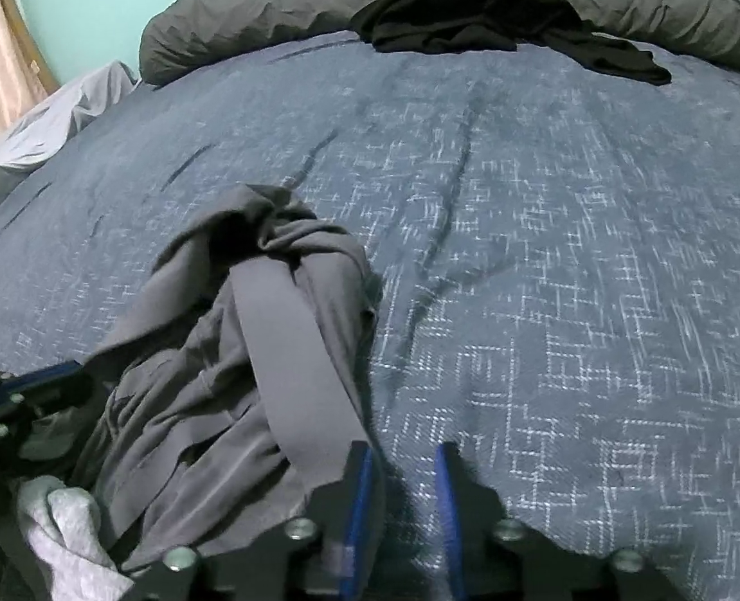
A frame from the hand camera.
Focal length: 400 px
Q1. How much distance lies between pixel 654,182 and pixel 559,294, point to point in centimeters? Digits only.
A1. 13.7

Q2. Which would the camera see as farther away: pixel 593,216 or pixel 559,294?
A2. pixel 593,216

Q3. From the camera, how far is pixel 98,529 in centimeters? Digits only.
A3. 10.9

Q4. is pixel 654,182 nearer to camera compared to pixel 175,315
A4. No.

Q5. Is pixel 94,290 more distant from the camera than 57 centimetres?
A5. No.

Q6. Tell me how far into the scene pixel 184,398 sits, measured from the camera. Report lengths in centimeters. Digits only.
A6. 15.1

